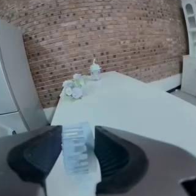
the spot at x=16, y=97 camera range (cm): 58.1
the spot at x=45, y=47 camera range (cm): 91.7
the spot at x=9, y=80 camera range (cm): 51.2
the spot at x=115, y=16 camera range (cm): 99.6
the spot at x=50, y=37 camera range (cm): 88.3
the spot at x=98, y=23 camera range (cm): 98.0
